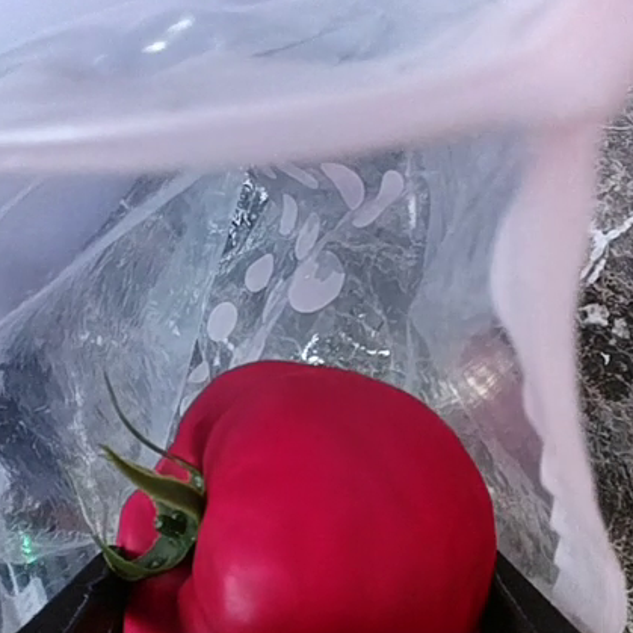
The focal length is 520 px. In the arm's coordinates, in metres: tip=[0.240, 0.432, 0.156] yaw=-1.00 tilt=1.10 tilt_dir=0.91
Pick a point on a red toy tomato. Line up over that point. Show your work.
Red toy tomato: at (313, 532)
Spot straight below the gripper: (300, 578)
Offset right in the image: about 0.023 m
Offset up in the image: about 0.004 m
Image right, in the arm's axes = (cos(yaw), sin(yaw)) = (cos(-1.00), sin(-1.00)) = (0.540, -0.841)
Image up, in the arm's axes = (-sin(yaw), cos(yaw)) = (0.841, 0.540)
Move = offset right * image right + offset up * image up = 0.023 * (0.540, -0.841) + 0.004 * (0.841, 0.540) = (0.016, -0.017) m
Target = tip + move = (0.240, 0.432) + (0.016, -0.017) = (0.256, 0.415) m
Length of the move = sqrt(0.016^2 + (-0.017)^2) = 0.023 m
Lined up already (within 0.02 m)? 0.023 >= 0.02, so no
